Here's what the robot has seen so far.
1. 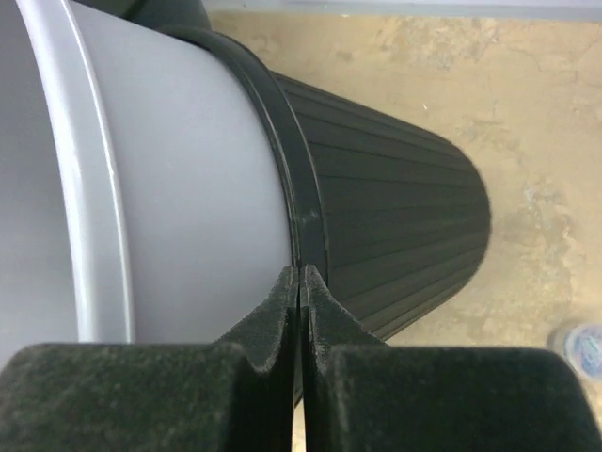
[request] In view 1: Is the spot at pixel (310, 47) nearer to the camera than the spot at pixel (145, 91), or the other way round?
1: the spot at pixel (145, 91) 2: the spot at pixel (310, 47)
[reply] 1
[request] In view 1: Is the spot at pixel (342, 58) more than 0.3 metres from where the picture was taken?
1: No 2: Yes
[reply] 2
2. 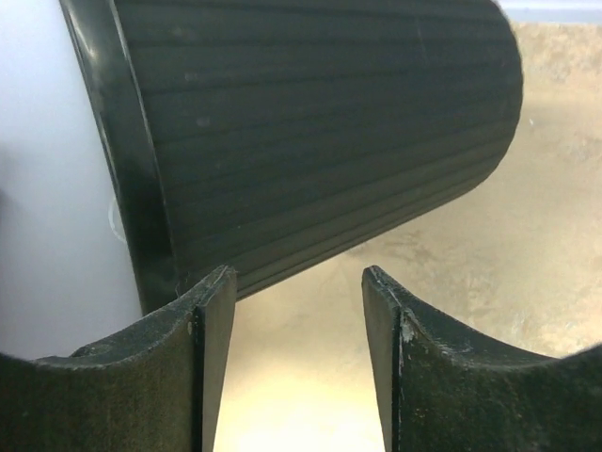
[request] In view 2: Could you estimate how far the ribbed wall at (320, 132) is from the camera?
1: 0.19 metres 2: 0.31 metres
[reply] 1
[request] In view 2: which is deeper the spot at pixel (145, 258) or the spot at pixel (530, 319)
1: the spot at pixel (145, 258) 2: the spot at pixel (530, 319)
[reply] 2
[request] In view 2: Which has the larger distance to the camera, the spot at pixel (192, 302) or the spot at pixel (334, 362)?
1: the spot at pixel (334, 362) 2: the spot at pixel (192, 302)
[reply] 1
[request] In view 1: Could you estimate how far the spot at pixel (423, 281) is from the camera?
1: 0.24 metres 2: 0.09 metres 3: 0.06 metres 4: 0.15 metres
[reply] 1
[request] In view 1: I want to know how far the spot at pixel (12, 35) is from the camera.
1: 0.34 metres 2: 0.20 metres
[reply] 2
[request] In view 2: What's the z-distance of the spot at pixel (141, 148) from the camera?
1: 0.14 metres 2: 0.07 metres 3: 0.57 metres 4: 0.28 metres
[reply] 1
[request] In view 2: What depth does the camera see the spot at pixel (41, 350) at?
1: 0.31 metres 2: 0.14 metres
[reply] 2
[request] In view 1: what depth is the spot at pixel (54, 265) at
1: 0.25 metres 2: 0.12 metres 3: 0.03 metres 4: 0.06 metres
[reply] 1
